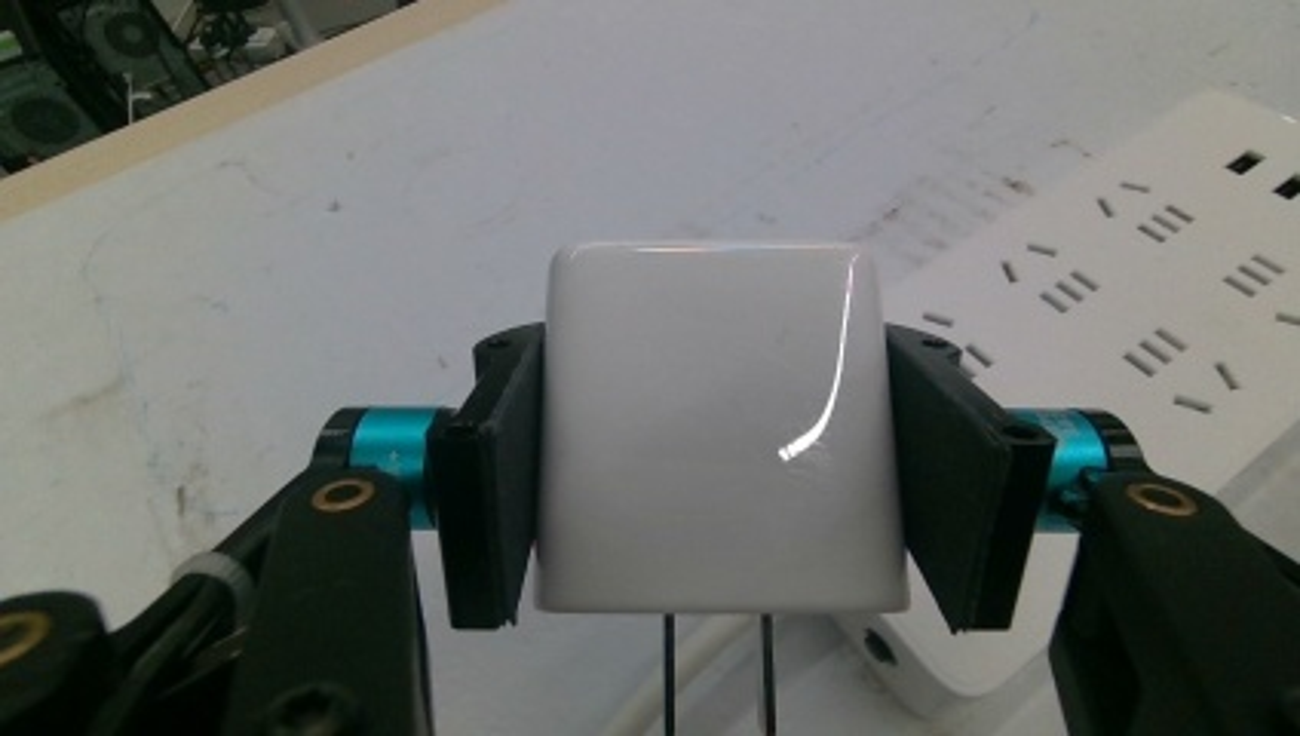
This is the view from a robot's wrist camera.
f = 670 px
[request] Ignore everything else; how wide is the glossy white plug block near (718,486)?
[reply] ~4.2 centimeters
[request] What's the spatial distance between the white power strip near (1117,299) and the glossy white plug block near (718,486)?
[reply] ~15.7 centimeters
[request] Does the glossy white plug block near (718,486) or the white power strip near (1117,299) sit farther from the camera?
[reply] the white power strip
